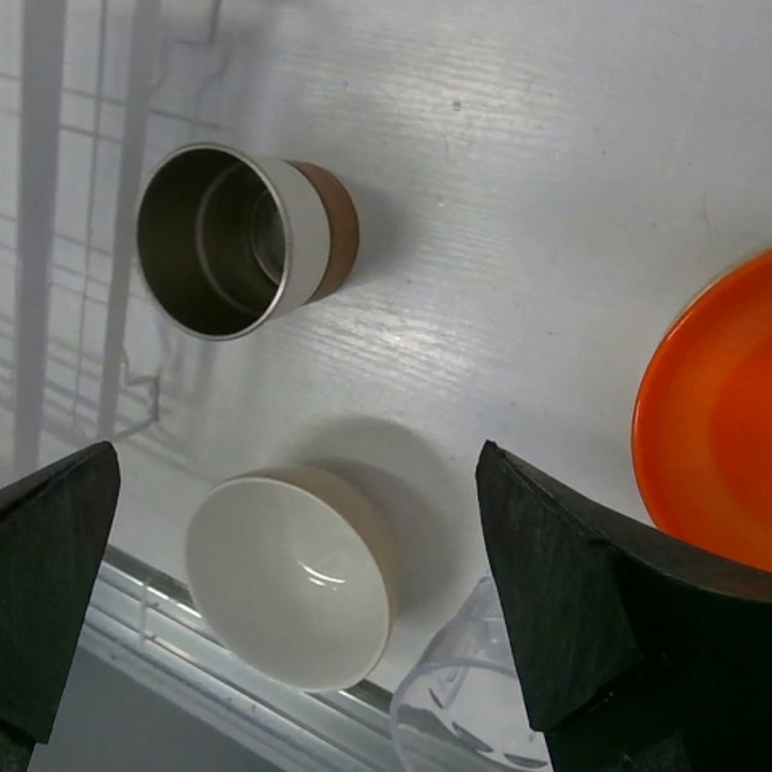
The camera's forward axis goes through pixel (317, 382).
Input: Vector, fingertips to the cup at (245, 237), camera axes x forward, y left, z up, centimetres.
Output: 17.9, 3.2, 9.4
